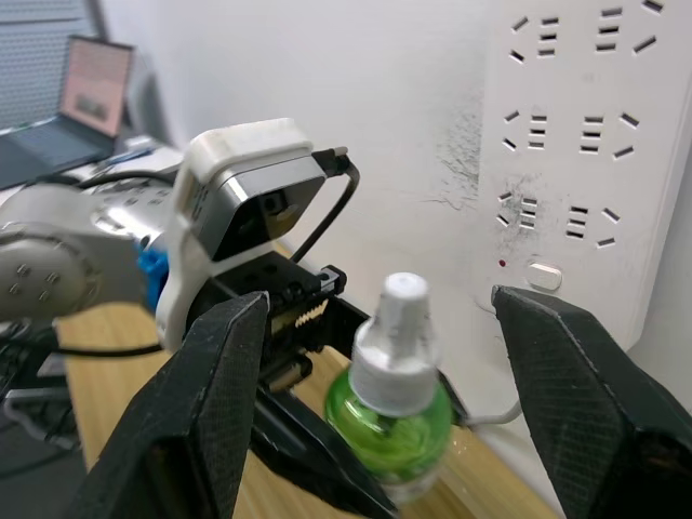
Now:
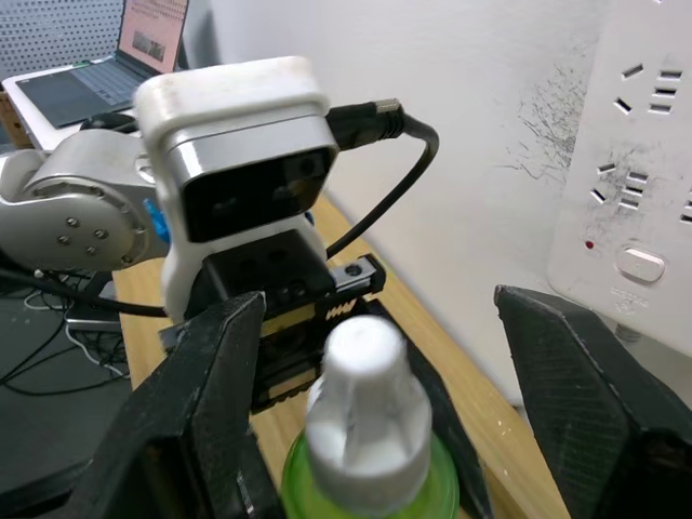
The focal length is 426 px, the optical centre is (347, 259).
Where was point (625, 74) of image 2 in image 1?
[507, 118]
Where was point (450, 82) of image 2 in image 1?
[376, 130]
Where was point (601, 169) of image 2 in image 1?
[501, 197]
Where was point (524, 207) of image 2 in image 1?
[452, 236]
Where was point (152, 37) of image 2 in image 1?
[95, 99]
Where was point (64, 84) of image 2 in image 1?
[4, 148]
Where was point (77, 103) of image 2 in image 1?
[16, 165]
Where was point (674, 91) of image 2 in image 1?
[543, 131]
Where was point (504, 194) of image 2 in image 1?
[433, 225]
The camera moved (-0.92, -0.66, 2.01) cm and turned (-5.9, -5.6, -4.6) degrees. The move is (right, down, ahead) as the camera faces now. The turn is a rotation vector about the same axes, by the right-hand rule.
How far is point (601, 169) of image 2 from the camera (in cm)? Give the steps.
Same point in image 1: (501, 197)
Lens distortion: small
Corrected for the turn = (501, 197) rotated by (5.9, 5.6, 4.6) degrees = (560, 163)
Parallax in x = 560 - 601 = -41 px
Pixels from centre = 560 - 347 = 213 px
Depth = (focal length · move right - pixels from centre · move ahead) / parallax = (426 · (-0.92) - 213 · 2.01) / (-41) = (-391.92 - 428.13) / (-41) = -820.05 / (-41) = 20.0 cm
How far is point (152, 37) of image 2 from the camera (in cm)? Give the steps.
Same point in image 1: (95, 99)
Lens distortion: small
Corrected for the turn = (95, 99) rotated by (5.9, 5.6, 4.6) degrees = (153, 38)
Parallax in x = 153 - 152 = 1 px, too small to triangulate
Depth by eye ≈ 88.0 cm
